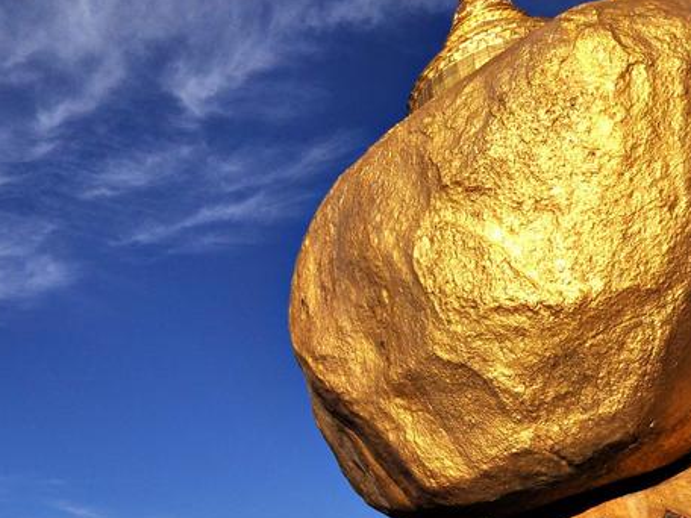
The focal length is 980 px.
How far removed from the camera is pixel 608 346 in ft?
24.8

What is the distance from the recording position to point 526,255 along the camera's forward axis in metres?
7.58

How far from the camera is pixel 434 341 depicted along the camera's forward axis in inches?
313

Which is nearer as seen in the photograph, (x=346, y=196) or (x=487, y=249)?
(x=487, y=249)

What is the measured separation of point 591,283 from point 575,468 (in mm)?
1465

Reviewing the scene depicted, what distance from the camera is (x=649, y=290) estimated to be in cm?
754

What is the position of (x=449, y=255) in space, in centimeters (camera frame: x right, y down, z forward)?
(81, -4, 787)

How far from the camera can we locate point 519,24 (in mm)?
12149

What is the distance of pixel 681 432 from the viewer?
8063 mm

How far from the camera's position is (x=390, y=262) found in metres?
8.29

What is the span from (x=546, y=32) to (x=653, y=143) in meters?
1.35

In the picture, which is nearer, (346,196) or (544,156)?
(544,156)

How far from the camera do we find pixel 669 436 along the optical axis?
801 cm

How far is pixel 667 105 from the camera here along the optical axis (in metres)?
7.69

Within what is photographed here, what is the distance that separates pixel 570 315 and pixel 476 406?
1046 mm

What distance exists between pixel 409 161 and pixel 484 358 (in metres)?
1.81

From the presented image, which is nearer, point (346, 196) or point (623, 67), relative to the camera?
point (623, 67)

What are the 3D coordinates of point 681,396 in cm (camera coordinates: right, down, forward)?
(252, 102, 787)

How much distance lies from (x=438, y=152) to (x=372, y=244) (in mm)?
982

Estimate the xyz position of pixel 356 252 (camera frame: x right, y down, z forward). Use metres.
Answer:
(0.10, -0.07, 8.70)

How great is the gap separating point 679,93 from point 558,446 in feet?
9.25
